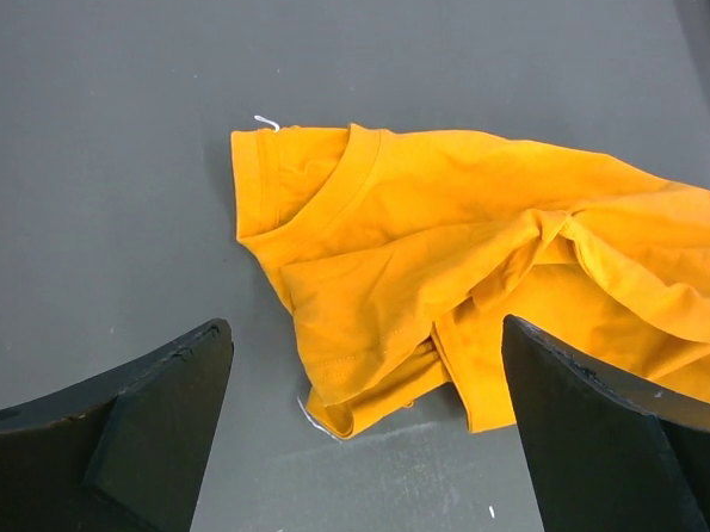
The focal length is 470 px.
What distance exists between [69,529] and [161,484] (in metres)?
0.029

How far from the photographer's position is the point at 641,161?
1.351 ft

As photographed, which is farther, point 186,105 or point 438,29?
point 438,29

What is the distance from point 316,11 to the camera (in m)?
0.356

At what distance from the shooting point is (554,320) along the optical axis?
30.6cm

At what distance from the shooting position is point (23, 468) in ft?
0.200

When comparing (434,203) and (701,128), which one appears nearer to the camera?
(434,203)

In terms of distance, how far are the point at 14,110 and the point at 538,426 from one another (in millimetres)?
333

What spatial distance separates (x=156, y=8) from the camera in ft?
1.058

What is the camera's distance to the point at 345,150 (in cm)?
29.5

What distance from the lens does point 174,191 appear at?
0.980 ft

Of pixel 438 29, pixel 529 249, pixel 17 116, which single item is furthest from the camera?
pixel 438 29

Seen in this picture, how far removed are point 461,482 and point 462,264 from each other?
6.21 inches

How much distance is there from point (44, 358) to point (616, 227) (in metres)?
0.365

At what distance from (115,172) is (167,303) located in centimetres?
8.9

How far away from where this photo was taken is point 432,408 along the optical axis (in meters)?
0.313

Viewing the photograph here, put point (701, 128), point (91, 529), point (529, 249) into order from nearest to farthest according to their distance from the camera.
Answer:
point (91, 529), point (529, 249), point (701, 128)

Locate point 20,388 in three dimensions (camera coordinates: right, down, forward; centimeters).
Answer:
(-18.3, 6.7, 25.4)

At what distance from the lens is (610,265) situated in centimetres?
27.8

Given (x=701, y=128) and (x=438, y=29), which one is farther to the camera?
(x=701, y=128)

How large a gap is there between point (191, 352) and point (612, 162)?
1.142 feet

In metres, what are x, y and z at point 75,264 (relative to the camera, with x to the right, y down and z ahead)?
(-0.164, -0.001, 0.275)

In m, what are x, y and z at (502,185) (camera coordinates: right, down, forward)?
(0.108, -0.059, 0.337)
